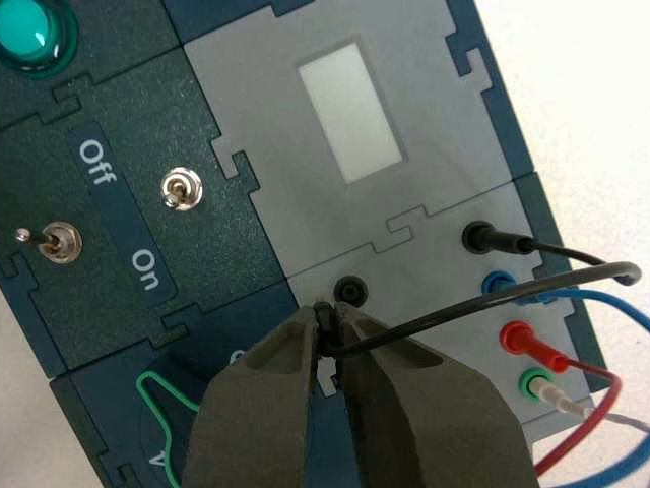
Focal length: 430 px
- Along the viewing direction, how far away is pixel (169, 433)?
Options: 4.1 inches | 6.2 inches
- 6.2 inches
- So how far away from us is pixel (207, 135) in this picture?
Options: 4.5 inches | 9.5 inches | 3.1 inches | 6.6 inches
- 6.6 inches
- How much more distant than pixel (461, 428) is pixel (555, 221)?
Options: 4.3 inches | 3.0 inches
- 4.3 inches
- Pixel (58, 217) and pixel (207, 135): distance?
Options: 1.2 inches | 1.8 inches | 2.7 inches
- 2.7 inches
- How far into the scene is pixel (92, 249), counting from the camera?
Options: 1.0 inches | 1.8 inches | 3.5 inches | 6.7 inches
- 6.7 inches
- How far does pixel (58, 217) lie from the point of view of this shot?
Options: 6.6 inches | 0.7 inches | 3.1 inches | 1.5 inches
- 6.6 inches
- What is the distance between the camera and pixel (282, 244)?
Options: 2.2 inches | 3.9 inches | 6.9 inches | 1.2 inches
- 6.9 inches
- What is the true 3D distance from pixel (461, 428) to pixel (555, 221)?
Options: 5.4 inches | 3.0 inches
- 5.4 inches
